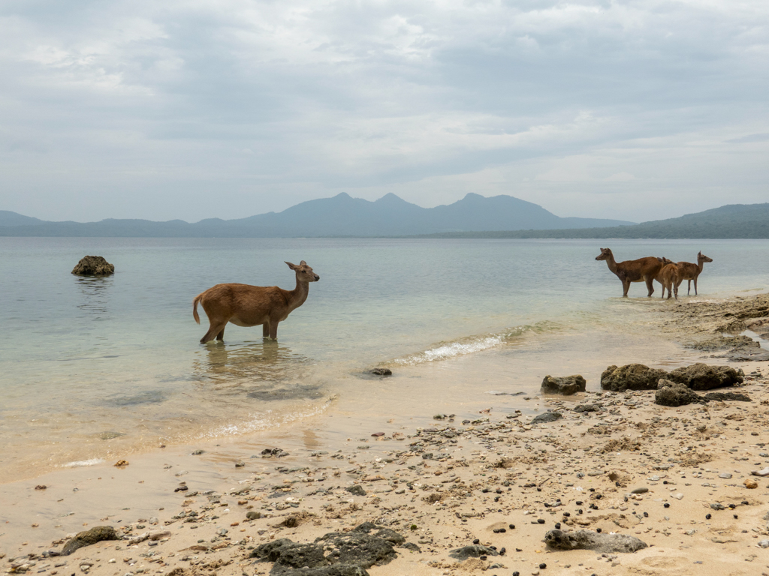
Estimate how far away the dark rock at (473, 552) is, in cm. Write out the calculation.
Edge pixels: (449, 554), (496, 548)
Physical size ~ 31.6 cm
Size in pixels = sqrt((496 - 449)**2 + (554 - 548)**2) = 47 px
Focal length ~ 520 px
Depth = focal length * physical size / size in pixels = 520 * 31.6 / 47 = 349.6 cm
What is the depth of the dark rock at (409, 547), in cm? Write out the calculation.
Edge pixels: (401, 544), (420, 550)
Physical size ~ 14.0 cm
Size in pixels = sqrt((420 - 401)**2 + (550 - 544)**2) = 20 px
Depth = focal length * physical size / size in pixels = 520 * 14.0 / 20 = 364.0 cm
